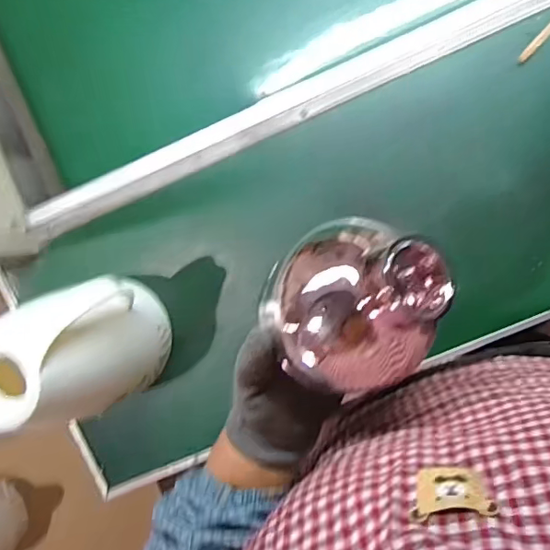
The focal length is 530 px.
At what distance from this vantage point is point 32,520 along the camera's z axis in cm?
101.6

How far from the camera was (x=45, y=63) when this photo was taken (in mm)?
740

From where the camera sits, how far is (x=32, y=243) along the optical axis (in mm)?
747

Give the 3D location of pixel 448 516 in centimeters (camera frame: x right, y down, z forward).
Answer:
(9.1, 12.3, 26.3)

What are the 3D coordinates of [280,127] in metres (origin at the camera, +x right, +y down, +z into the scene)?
(0.014, -0.178, 0.635)

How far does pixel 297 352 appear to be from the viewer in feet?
1.241

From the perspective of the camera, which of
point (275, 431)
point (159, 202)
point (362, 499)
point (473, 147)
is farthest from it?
point (159, 202)

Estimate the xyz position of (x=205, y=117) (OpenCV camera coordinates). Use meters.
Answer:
(-0.089, -0.229, 0.783)

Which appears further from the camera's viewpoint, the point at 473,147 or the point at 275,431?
the point at 473,147

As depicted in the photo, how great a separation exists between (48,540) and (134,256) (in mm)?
606

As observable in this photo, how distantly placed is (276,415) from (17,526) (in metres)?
0.793

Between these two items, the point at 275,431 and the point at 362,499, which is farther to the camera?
the point at 275,431

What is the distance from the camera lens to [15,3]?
0.725 metres

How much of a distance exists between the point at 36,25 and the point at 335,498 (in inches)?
27.43

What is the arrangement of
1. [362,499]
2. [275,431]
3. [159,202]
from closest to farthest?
[362,499] < [275,431] < [159,202]

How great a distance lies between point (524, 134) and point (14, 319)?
0.575 metres

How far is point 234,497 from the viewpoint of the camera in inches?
16.84

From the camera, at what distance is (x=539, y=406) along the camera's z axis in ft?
1.058

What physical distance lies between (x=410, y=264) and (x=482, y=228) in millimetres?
325

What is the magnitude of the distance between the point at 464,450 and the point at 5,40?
0.762m

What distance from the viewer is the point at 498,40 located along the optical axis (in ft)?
1.827

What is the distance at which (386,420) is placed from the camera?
0.419 m
